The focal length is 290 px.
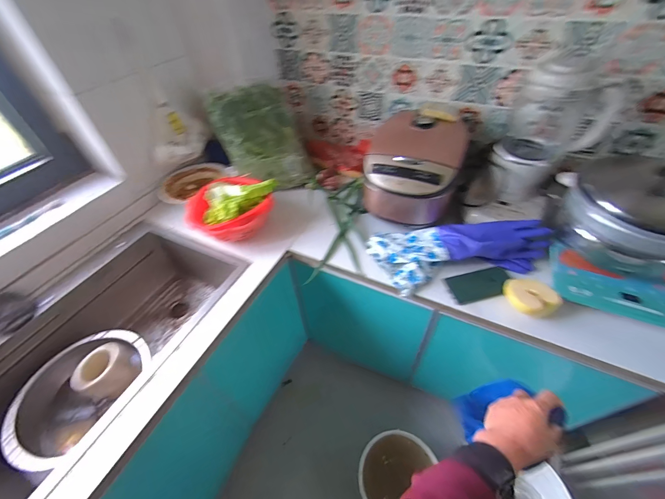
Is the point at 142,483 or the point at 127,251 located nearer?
the point at 142,483

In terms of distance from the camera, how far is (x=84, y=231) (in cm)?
84.4

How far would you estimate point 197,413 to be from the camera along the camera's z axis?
91.9 cm

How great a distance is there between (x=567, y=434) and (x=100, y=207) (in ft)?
5.79

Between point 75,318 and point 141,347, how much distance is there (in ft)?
0.69

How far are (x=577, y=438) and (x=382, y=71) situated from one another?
145.6 centimetres

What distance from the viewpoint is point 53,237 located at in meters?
0.79

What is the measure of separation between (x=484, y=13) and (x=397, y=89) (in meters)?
0.29

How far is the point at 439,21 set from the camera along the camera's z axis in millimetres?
800

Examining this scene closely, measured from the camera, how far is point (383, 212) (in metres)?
0.83

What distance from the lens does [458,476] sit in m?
0.32

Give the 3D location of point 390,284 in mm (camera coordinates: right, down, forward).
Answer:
(148, 89, 734)

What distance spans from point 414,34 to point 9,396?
4.542ft

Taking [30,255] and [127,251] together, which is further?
[127,251]

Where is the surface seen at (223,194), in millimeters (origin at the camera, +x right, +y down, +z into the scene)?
(-344, -172, 916)

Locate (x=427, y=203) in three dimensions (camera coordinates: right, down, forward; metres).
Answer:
(0.254, -0.124, 0.774)

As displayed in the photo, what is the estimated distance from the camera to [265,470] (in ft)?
3.95

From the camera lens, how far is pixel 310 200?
3.086ft

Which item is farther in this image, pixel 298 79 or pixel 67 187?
pixel 298 79

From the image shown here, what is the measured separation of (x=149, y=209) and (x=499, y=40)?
1.15m

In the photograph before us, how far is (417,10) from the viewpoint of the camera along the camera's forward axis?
0.81 m

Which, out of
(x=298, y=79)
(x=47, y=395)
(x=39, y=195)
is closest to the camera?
(x=47, y=395)

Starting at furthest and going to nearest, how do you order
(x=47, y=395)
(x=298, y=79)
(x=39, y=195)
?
(x=298, y=79), (x=39, y=195), (x=47, y=395)
